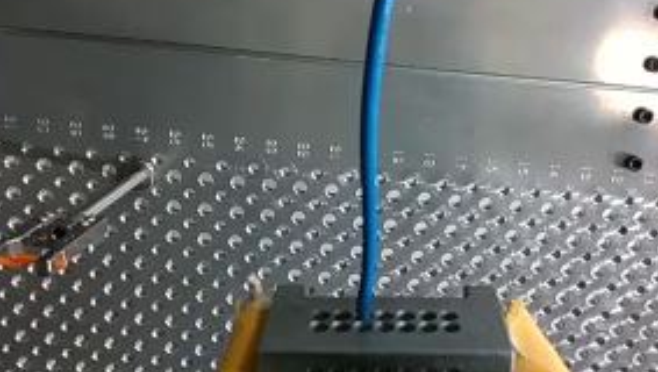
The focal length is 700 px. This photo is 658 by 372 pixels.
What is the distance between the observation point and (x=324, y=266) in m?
0.461

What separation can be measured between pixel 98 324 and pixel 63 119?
5.46 inches

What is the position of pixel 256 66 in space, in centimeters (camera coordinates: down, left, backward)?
(-7.2, 4.3, -43.2)

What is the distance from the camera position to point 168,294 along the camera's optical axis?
473 millimetres

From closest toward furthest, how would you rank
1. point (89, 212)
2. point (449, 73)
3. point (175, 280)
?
point (89, 212)
point (449, 73)
point (175, 280)

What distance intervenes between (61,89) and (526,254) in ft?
1.015

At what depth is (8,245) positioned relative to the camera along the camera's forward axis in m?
0.304

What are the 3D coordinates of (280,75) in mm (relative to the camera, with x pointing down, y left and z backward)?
(-67, 29, -432)

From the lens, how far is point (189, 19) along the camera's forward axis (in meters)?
0.427

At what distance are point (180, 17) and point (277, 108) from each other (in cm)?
7.6

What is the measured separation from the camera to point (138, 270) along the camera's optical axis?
1.537 ft

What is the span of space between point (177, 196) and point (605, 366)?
12.22 inches

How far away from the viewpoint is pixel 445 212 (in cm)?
44.7

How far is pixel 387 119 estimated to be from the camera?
0.434m

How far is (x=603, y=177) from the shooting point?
0.435m

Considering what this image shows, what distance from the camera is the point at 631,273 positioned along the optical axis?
1.483 feet

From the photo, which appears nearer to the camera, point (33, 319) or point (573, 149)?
point (573, 149)

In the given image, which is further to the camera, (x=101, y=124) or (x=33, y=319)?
(x=33, y=319)

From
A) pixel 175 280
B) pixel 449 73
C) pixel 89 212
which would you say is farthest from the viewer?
pixel 175 280

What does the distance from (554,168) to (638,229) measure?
0.230ft

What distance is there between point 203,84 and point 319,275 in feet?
0.465

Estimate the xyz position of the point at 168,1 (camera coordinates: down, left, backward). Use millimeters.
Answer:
(-108, 93, -425)

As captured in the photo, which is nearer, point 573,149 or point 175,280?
point 573,149
